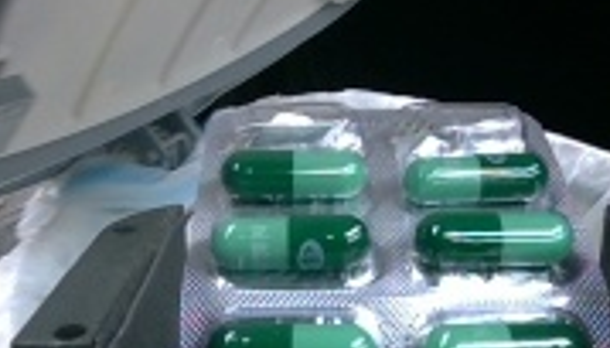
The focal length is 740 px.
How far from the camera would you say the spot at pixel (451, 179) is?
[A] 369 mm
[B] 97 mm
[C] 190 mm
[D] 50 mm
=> B
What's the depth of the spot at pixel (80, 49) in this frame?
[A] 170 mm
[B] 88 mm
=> A
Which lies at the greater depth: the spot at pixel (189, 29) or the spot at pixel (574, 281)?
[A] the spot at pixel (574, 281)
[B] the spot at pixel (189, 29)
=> B
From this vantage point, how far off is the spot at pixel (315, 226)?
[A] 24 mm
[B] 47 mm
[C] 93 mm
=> C
